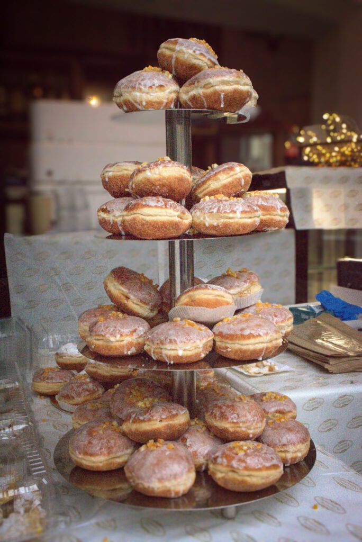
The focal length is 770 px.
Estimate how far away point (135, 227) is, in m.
0.982
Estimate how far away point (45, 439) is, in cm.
114.3
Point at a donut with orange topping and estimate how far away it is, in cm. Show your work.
Position in the image: (245, 466)
Opposite edges: (208, 464), (282, 467)
Size in the image = sqrt((282 - 208)**2 + (467 - 464)**2) = 74 px
Actual size ~ 9.0 cm
Distance = focal length * actual size / size in the image = 770 * 9.0 / 74 = 93.6 cm
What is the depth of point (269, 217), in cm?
107.8
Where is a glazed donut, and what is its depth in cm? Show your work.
Position in the image: (217, 90)
Opposite edges: (179, 93), (252, 87)
Size in the image = sqrt((252 - 179)**2 + (93 - 87)**2) = 73 px
Actual size ~ 9.6 cm
Distance = focal length * actual size / size in the image = 770 * 9.6 / 73 = 101.3 cm
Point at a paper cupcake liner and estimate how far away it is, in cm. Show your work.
Position in the image: (202, 314)
Opposite edges: (168, 314), (234, 312)
Size in the image = sqrt((234 - 168)**2 + (314 - 312)**2) = 66 px
Actual size ~ 8.8 cm
Distance = focal length * actual size / size in the image = 770 * 8.8 / 66 = 102.7 cm
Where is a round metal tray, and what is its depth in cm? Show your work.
Position in the image: (190, 500)
Opposite edges: (60, 472), (298, 481)
Size in the image = sqrt((298 - 60)**2 + (481 - 472)**2) = 238 px
Actual size ~ 29.6 cm
Distance = focal length * actual size / size in the image = 770 * 29.6 / 238 = 95.8 cm
